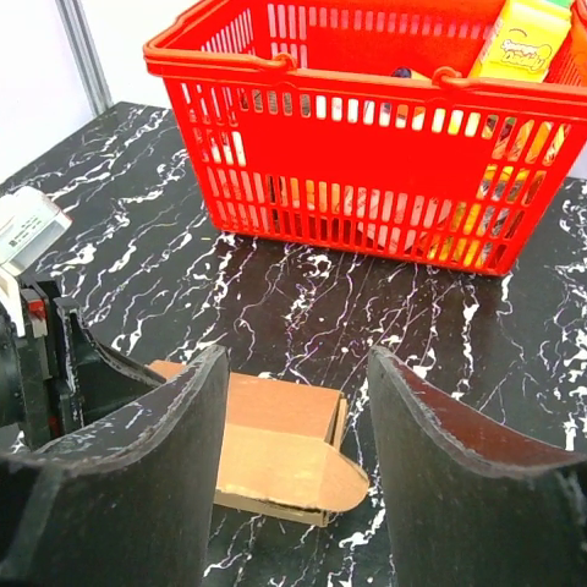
Q: If the robot picked up the cardboard at (284, 470) and carried it over to the red basket at (319, 149), would it move up or down in the image?
A: up
Q: From the camera's perspective, does the cardboard at (284, 470) sit right or left of the hand?
A: left
Q: If the robot picked up the cardboard at (284, 470) and carried it to the red basket at (319, 149), would that object end up farther from the camera or closer to it than where it started?
A: farther
Q: To open up space between the gripper and the red basket at (319, 149), which way should the gripper move sideways?
A: left
